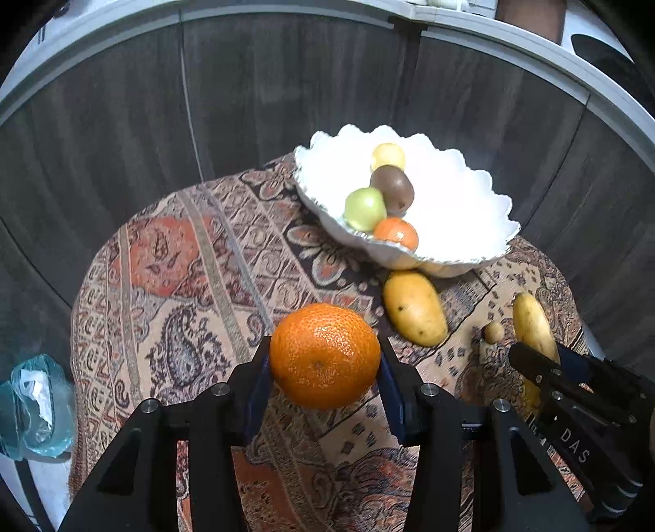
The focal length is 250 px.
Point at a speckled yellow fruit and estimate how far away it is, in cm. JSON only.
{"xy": [410, 298], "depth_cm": 20.2}
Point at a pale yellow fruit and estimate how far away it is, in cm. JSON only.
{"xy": [533, 331], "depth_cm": 12.4}
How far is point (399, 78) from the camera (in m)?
0.42
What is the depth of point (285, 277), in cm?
24.2
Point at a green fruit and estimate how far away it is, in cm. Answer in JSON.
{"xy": [364, 211], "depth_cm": 25.0}
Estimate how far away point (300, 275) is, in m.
0.24
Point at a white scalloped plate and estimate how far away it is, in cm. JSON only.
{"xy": [392, 255], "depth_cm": 19.5}
